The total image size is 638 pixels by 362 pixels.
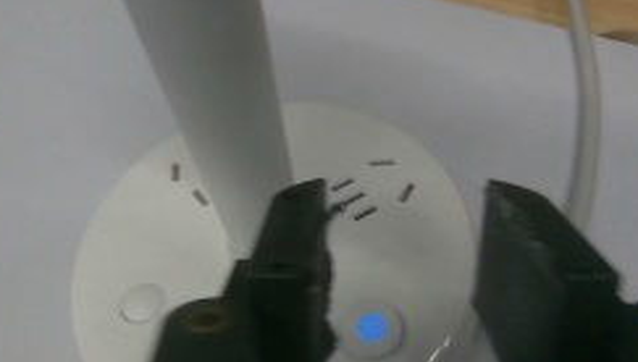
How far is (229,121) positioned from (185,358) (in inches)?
2.30

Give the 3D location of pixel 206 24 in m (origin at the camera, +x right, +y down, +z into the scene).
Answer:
(-0.019, -0.026, 0.097)

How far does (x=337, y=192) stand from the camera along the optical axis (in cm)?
17.1

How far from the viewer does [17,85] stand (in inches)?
10.40

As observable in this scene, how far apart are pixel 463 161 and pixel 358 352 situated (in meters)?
0.099

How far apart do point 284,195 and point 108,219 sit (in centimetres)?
8.2

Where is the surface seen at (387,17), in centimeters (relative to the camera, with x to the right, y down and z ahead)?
(3.2, -7.7, 27.0)

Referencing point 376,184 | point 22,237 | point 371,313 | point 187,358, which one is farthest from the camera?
point 22,237

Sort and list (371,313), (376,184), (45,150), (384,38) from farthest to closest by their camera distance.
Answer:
(384,38) > (45,150) > (376,184) > (371,313)

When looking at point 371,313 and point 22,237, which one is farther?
point 22,237

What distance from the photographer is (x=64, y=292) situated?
0.194 m

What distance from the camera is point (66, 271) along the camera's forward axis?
0.200 m

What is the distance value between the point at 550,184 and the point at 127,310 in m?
0.146

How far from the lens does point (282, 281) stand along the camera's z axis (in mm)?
74

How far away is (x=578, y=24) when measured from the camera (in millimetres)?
248

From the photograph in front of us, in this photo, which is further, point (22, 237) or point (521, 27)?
point (521, 27)

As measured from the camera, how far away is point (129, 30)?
0.281 metres

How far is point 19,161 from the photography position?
0.768 feet

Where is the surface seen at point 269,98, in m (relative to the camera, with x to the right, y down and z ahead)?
(-0.010, -0.016, 0.116)

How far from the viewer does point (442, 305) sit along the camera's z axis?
14.6 centimetres

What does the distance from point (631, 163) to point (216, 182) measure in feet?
0.512

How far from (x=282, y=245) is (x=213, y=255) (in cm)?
8.5
